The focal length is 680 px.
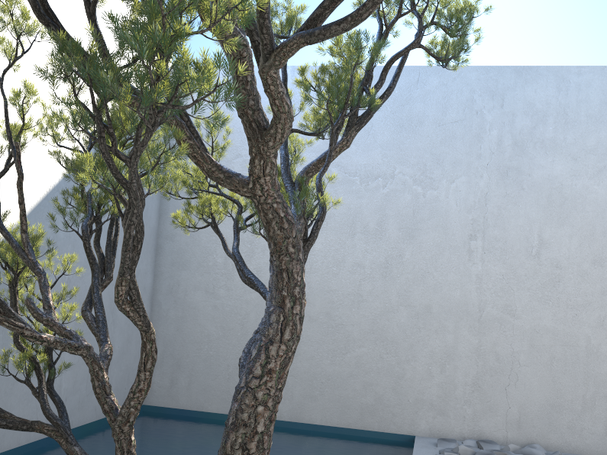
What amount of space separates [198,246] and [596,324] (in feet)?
9.86

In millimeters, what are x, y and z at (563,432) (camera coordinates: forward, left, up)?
(4691, -1824, -1436)

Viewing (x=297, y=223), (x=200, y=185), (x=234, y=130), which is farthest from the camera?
(x=234, y=130)

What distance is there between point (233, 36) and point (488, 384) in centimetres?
360

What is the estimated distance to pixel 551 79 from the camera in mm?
4987

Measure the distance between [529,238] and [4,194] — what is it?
3.47 metres

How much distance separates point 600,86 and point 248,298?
3000mm

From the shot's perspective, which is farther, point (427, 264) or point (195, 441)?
point (427, 264)

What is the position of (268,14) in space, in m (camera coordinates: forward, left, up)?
(1.61, 0.08, 0.50)

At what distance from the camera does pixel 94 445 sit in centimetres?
405

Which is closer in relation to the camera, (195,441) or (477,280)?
(195,441)

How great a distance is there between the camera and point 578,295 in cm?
478

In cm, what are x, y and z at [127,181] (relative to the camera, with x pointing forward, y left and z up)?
(190, 49, 13)

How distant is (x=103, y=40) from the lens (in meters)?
2.21

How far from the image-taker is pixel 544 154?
494 centimetres

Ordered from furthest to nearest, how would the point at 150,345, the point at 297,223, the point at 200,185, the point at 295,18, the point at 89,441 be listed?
the point at 89,441 > the point at 200,185 > the point at 295,18 > the point at 297,223 > the point at 150,345

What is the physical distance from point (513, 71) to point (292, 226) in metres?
3.38

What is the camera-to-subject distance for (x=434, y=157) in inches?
200

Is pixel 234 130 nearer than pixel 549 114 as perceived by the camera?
No

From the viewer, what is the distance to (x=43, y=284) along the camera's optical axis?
233cm

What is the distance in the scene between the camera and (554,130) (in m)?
4.94

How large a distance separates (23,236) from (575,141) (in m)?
3.92

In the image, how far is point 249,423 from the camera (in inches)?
81.3
